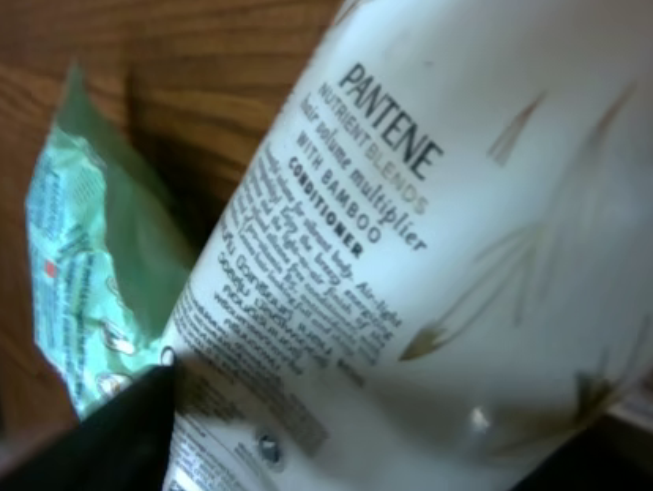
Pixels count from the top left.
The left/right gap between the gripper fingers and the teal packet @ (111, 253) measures 5 cm left.
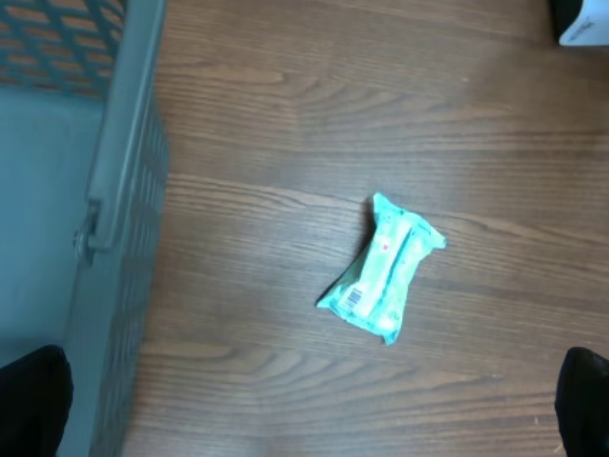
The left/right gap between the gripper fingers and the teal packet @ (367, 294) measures 6 cm right.
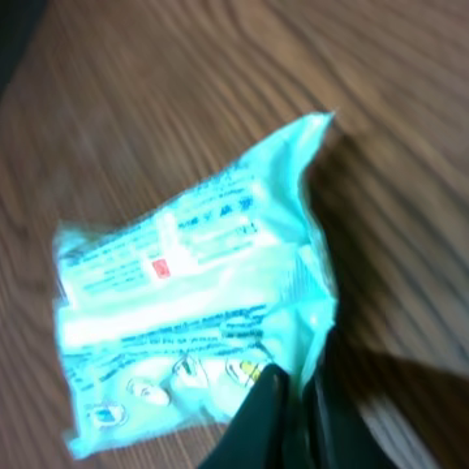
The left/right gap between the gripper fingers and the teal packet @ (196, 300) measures 3 cm left.
